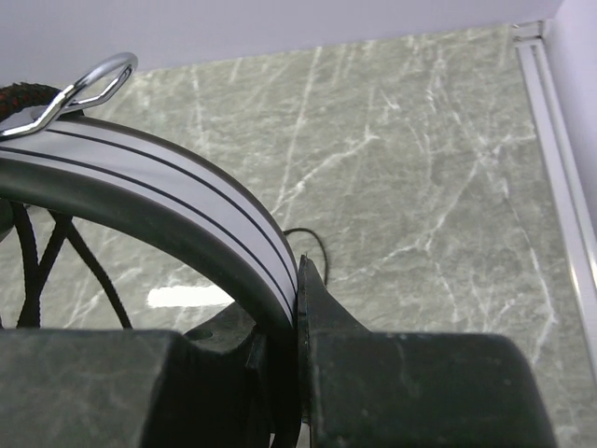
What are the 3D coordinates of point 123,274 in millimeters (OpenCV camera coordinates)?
(-298, 87, 598)

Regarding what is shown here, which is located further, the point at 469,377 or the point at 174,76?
the point at 174,76

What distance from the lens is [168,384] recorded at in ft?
0.108

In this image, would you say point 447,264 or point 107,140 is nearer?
point 107,140

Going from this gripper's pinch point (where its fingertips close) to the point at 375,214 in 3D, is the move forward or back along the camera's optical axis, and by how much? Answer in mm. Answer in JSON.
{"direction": "forward", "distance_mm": 412}

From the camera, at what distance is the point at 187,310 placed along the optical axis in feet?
1.850

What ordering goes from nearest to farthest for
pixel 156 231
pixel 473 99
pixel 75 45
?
1. pixel 156 231
2. pixel 473 99
3. pixel 75 45

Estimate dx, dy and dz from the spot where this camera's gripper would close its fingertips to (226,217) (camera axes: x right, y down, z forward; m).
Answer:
(-0.013, -0.019, -0.066)

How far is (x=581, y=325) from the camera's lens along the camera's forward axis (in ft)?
1.561

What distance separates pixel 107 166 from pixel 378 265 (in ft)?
1.623

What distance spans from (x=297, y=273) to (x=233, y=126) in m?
0.571

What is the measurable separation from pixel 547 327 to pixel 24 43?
95.4 cm

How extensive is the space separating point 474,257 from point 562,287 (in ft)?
0.385

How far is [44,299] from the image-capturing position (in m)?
0.608

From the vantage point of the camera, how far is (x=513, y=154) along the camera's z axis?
0.554m

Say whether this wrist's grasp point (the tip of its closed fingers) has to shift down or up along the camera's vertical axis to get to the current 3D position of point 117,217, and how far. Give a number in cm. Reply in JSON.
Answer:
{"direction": "up", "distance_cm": 1.9}

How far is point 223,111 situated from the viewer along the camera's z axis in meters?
0.659

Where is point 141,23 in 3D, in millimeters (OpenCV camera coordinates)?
(-276, -334, 612)

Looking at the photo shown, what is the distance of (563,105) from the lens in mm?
577

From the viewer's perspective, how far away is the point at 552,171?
543 mm

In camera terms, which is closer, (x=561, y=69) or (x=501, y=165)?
(x=501, y=165)

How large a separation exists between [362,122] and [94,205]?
581mm

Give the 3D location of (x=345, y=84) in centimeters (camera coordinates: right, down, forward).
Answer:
(7.0, -23.8, 63.4)

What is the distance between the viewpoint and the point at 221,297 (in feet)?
1.846

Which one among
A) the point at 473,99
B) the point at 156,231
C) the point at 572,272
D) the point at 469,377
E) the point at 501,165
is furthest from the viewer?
the point at 473,99

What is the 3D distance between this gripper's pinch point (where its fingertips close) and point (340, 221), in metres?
0.422

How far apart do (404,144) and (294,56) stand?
266mm
